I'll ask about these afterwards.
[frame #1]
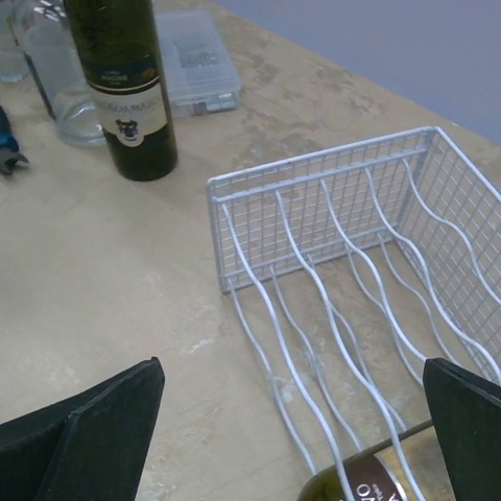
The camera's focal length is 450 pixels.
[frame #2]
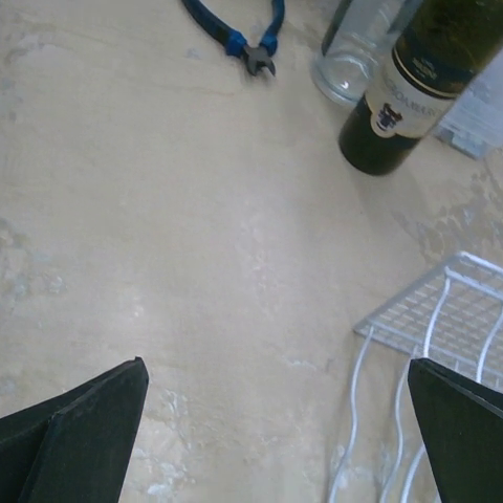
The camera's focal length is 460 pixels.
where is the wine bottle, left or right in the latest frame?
right
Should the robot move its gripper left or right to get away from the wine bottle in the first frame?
right
